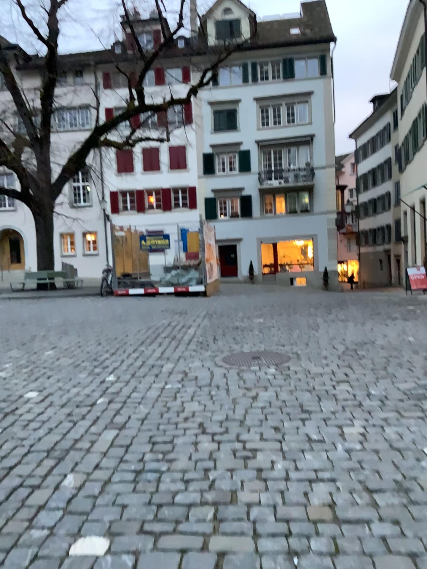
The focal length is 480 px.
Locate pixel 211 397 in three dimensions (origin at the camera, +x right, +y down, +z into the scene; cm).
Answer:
(-1, 104, 414)

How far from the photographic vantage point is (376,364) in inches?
193

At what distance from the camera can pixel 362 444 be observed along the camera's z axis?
3.07m

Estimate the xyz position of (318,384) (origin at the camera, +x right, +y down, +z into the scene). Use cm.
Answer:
(97, 98, 437)

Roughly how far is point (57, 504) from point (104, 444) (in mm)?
740

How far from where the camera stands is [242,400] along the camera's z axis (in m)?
4.04

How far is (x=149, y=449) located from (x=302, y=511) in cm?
117

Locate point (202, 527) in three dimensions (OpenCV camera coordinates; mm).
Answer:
(-47, 1155, 2209)

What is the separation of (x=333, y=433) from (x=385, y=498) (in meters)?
0.83

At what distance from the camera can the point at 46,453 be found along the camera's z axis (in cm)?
310

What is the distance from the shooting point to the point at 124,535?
2.16m

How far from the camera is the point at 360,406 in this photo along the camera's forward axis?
3.74 m

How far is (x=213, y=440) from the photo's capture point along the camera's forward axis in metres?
3.23

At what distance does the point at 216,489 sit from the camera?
258cm

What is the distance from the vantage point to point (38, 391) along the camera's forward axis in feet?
14.5
